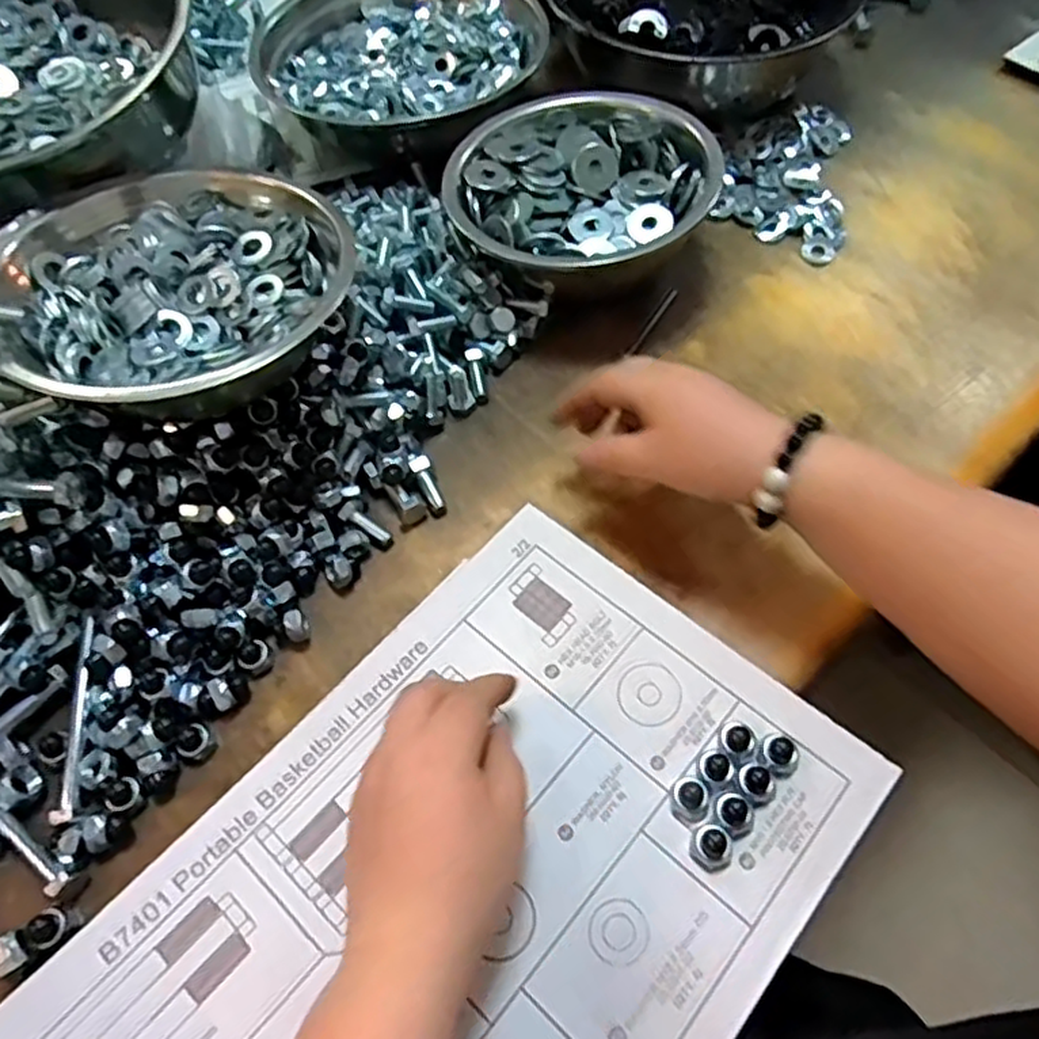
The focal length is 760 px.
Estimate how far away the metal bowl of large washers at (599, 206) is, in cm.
51.0
